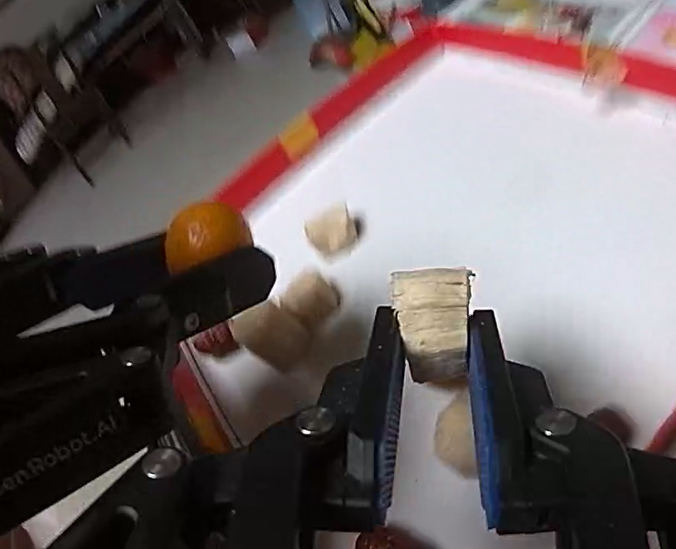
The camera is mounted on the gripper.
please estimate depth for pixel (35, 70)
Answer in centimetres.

262.4cm

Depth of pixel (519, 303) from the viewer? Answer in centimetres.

18.9cm

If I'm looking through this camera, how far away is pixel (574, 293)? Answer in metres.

0.179m

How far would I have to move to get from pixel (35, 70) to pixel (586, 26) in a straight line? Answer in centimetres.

331.6cm

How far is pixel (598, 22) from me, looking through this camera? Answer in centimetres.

28.3cm

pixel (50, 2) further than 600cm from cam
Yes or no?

no

